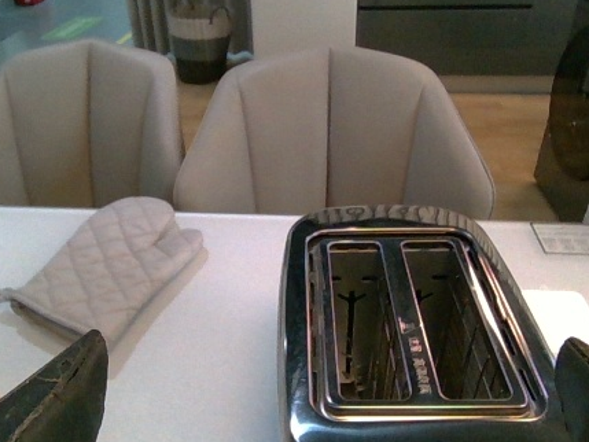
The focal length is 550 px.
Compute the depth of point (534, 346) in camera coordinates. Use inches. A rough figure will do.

12

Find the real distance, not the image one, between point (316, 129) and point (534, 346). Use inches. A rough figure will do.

25

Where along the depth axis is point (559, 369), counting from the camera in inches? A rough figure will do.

4

